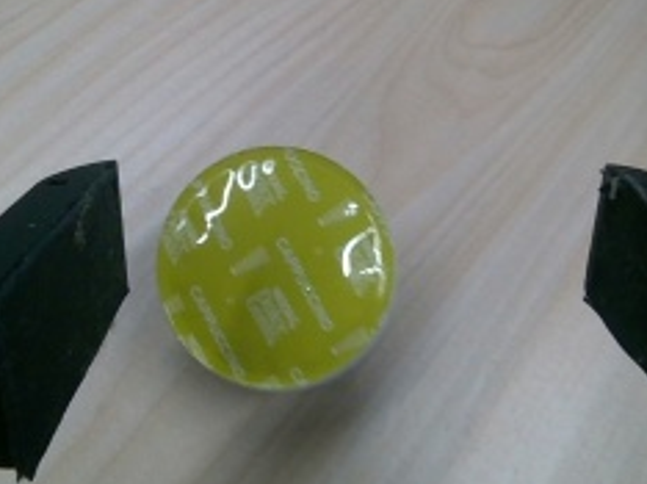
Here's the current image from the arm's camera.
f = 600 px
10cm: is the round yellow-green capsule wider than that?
nope
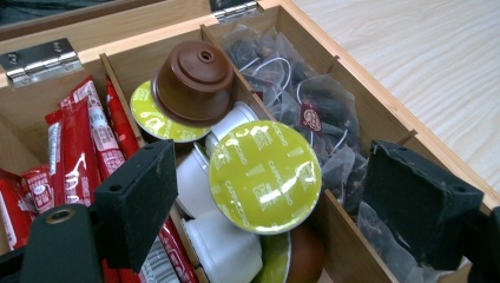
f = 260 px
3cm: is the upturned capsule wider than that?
yep
